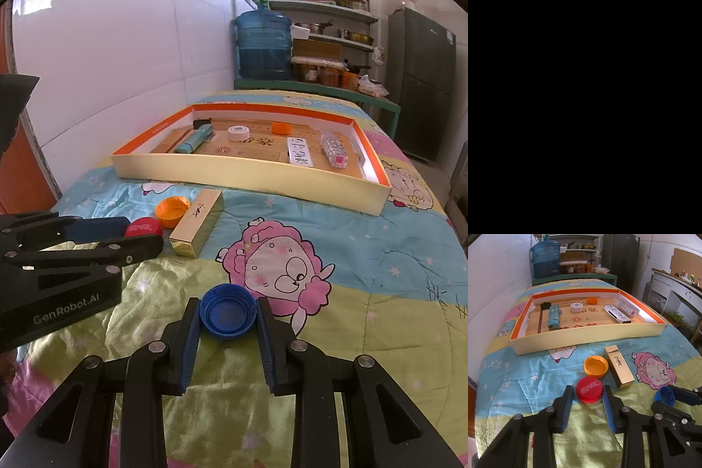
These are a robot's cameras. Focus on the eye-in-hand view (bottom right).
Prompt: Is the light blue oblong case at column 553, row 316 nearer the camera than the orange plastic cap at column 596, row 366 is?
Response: no

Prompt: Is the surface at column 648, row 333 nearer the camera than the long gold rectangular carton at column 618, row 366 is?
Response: no

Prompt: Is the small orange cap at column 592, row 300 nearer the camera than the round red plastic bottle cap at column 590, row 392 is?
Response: no

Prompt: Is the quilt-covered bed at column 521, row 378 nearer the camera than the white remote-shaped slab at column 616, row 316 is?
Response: yes

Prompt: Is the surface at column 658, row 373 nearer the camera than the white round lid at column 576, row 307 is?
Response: yes

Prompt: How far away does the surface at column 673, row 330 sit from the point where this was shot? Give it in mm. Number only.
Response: 240

